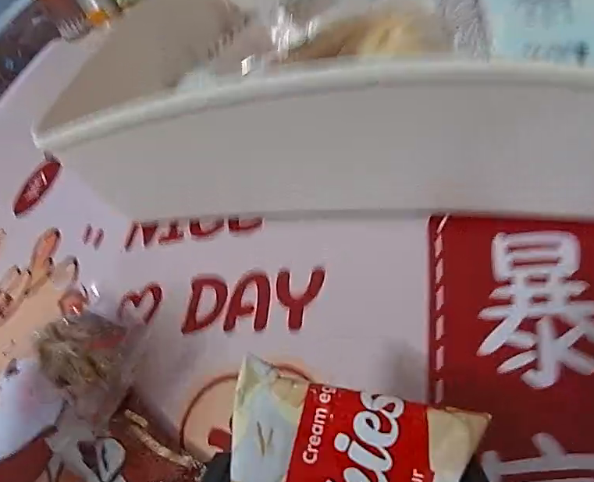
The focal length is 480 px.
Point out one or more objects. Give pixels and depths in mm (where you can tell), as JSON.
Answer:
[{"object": "clear-wrapped brown snack", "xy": [84, 352]}, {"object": "white snack tray", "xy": [381, 145], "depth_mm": 175}]

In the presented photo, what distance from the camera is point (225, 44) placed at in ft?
1.221

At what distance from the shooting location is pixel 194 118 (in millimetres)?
181

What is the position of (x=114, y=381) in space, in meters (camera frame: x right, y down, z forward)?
(-0.079, 0.056, 0.186)

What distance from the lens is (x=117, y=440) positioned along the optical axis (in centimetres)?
17.7

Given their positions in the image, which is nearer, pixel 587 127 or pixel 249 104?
pixel 587 127

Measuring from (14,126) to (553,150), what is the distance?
56.5 cm

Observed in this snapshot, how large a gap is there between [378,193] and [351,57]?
0.221ft

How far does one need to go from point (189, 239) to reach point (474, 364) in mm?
159

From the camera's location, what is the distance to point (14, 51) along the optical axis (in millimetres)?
1367

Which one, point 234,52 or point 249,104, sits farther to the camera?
point 234,52

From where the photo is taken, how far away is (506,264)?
182 mm

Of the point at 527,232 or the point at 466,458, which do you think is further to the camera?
the point at 527,232

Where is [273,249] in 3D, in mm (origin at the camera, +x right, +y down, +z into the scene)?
(-11, 4, 227)

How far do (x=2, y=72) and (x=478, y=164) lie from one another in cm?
165.9

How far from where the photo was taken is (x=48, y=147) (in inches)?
8.36

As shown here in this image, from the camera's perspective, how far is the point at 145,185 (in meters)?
0.231

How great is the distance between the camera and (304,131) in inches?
6.98
